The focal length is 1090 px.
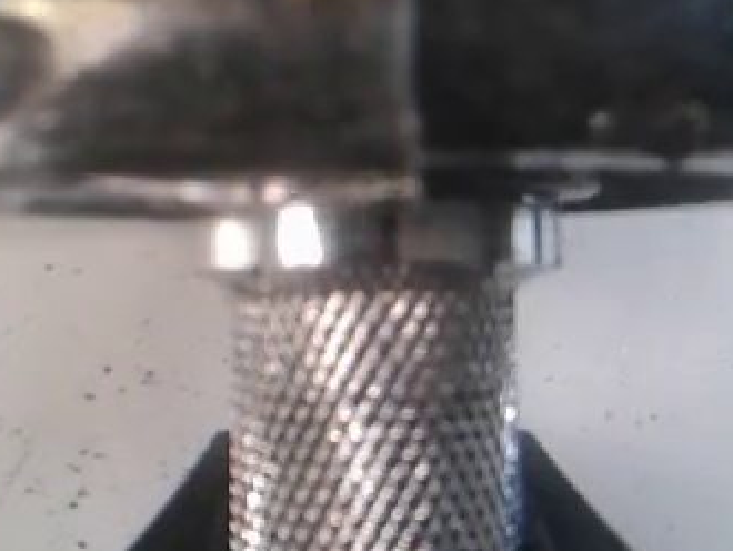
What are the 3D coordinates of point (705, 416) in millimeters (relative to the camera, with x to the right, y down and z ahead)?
(52, 21, 170)

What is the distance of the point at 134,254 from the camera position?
135 millimetres

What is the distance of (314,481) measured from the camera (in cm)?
8.3

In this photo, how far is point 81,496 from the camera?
130mm

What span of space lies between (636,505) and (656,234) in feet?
0.133

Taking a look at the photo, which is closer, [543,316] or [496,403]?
[496,403]

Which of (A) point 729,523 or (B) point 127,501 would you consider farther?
(A) point 729,523

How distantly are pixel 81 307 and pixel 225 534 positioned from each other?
0.165ft

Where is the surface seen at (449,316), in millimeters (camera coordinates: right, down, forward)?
(6, 3, 81)

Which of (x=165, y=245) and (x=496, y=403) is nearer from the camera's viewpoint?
(x=496, y=403)

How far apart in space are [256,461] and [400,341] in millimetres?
16

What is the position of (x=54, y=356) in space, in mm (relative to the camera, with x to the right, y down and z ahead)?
(-37, 9, 130)

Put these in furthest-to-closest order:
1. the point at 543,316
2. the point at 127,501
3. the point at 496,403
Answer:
1. the point at 543,316
2. the point at 127,501
3. the point at 496,403

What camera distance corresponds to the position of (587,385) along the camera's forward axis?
0.531ft

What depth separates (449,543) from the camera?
0.273ft

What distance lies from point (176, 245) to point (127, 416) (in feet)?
0.071

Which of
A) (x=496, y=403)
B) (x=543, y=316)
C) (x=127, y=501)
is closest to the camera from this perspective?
(x=496, y=403)

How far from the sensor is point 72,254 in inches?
5.17

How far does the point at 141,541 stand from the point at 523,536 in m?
0.031

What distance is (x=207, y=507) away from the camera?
0.093 metres

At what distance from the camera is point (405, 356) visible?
0.263 feet

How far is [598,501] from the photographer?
0.161 meters
